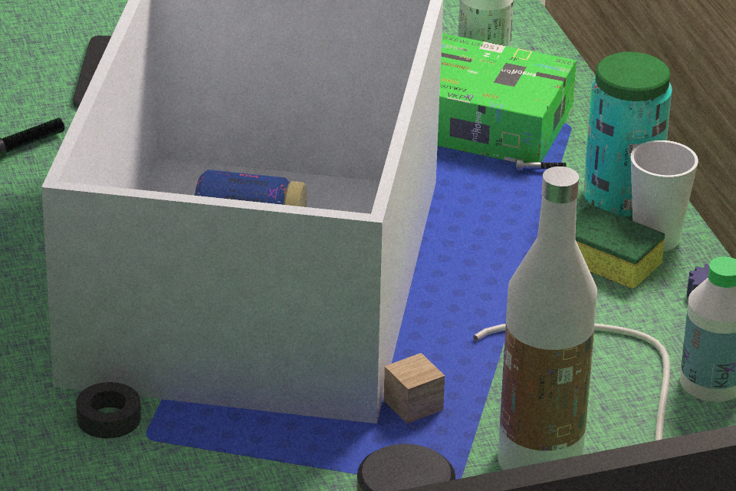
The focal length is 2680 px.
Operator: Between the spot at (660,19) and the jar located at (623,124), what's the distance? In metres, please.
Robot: ~0.63 metres
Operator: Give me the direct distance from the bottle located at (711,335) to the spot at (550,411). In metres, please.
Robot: Approximately 0.20 metres.
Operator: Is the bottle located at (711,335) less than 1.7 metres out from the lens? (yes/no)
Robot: no
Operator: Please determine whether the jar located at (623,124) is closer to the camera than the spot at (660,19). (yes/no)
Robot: yes
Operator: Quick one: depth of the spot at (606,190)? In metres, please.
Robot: Maybe 2.69 metres.
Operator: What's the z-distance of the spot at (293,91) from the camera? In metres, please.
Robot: Depth: 2.70 metres.
